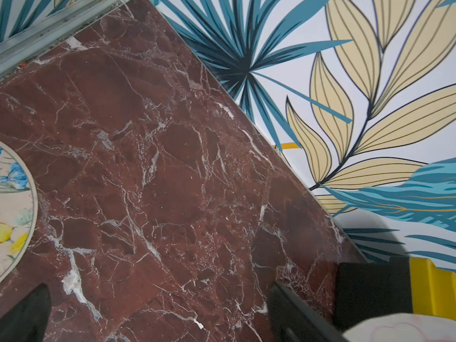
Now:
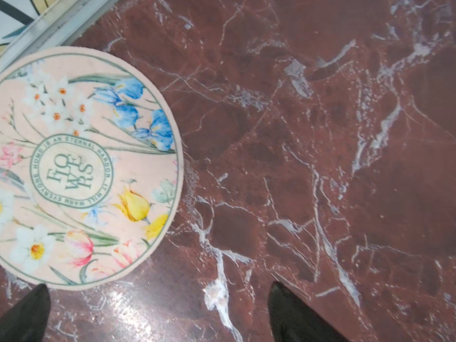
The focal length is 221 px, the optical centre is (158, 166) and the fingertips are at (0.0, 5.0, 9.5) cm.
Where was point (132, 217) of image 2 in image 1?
out of view
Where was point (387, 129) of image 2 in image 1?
[155, 162]
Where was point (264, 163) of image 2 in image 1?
[92, 188]
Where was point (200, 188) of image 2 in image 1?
[51, 210]
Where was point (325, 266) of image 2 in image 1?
[138, 242]
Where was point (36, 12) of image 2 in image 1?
out of view
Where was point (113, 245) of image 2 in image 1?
out of view
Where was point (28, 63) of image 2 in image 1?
out of view
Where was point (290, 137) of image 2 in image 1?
[106, 171]
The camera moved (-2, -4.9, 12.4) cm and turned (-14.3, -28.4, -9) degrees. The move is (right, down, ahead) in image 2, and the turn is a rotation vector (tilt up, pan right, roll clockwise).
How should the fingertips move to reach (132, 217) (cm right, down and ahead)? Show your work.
Same point in image 1: out of view, so can't triangulate
Depth by eye ≈ 17.8 cm
Right of the camera ≈ -2.0 cm
Down from the camera ≈ 3.9 cm
Offset = (right, down, depth) − fingertips = (-2.0, 3.9, 17.8) − (0.0, 5.0, 9.5) = (-2.0, -1.1, 8.3) cm
Would closing now pinch that exact spot? no
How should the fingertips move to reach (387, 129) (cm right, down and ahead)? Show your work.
Same point in image 1: (155, 162)
Lens distortion: small
Without the rotation = (155, 162) rotated by (14.3, 28.4, 9) degrees = (282, 109)
Disparity in x = 282 − 387 = -105 px
Pixels from centre = 282 − 158 = 124 px
Depth = (focal length × move right − pixels from centre × move ahead) ÷ disparity = (221 × (-2) − 124 × 12.4) ÷ (-105) = (-442 − 1537.6) ÷ (-105) = -1979.6 ÷ (-105) = 18.9 cm
Right of the camera ≈ 19.7 cm
Down from the camera ≈ -3.0 cm
Offset = (right, down, depth) − fingertips = (19.7, -3.0, 18.9) − (0.0, 5.0, 9.5) = (19.7, -8.0, 9.4) cm
Would closing now pinch that exact spot? no
